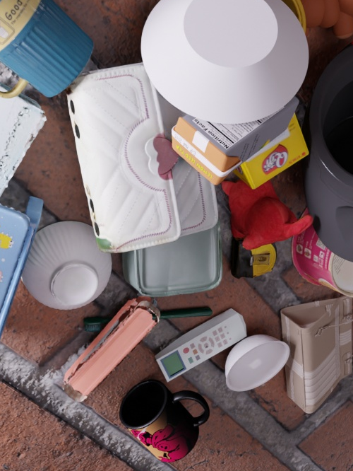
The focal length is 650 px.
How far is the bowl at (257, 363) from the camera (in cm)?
99.3
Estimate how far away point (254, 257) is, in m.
0.895
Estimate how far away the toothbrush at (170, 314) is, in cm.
91.3
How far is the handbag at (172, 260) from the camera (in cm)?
84.2
